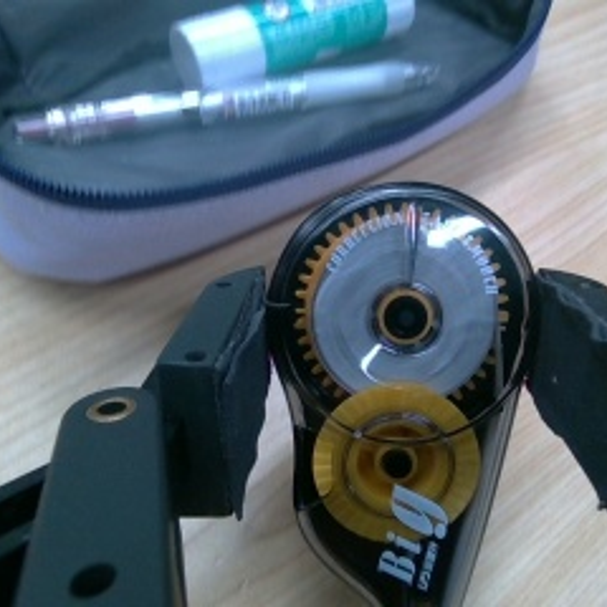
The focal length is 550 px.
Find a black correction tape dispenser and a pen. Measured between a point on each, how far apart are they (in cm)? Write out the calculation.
Black correction tape dispenser: pixel (400, 287), depth ≈ 9.0 cm
Pen: pixel (87, 120), depth ≈ 18.3 cm
Gap in the image plane ≈ 11.2 cm
Depth gap = 18.3 - 9.0 = 9.3 cm
Straight-line distance = √(gap in the image plane² + depth gap²) = √(11.2² + 9.3²) = 14.6 cm
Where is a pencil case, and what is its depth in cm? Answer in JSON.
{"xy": [94, 211], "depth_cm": 12.3}
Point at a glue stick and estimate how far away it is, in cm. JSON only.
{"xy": [244, 44], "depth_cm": 18.8}
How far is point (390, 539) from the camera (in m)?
0.088
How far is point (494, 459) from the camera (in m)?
0.090
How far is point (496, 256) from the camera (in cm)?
9.0
